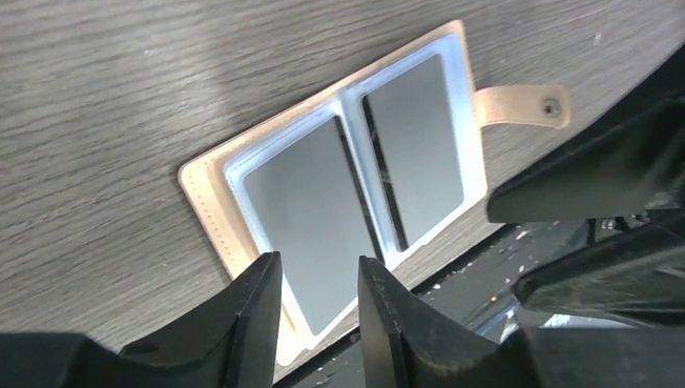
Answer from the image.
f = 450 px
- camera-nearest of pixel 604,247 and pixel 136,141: Pixel 604,247.
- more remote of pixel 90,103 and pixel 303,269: Pixel 303,269.
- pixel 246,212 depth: 17 centimeters.
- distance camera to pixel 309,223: 20 centimeters.
